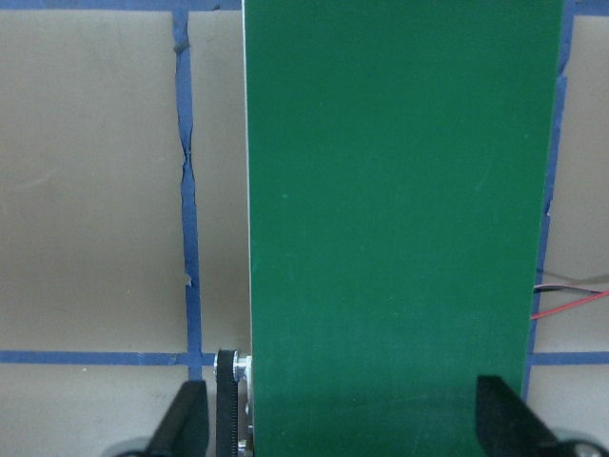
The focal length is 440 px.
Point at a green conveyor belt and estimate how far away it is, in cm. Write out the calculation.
Pixel: (401, 114)
Opposite edges: (251, 228), (539, 228)
Apparent size = 539 − 251 = 288 px
Actual size ≈ 14.5 cm
Distance = focal length × actual size ÷ apparent size = 440 × 14.5 ÷ 288 = 22.2 cm
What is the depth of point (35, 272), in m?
0.30
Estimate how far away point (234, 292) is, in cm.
30.8
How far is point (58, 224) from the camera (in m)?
0.30
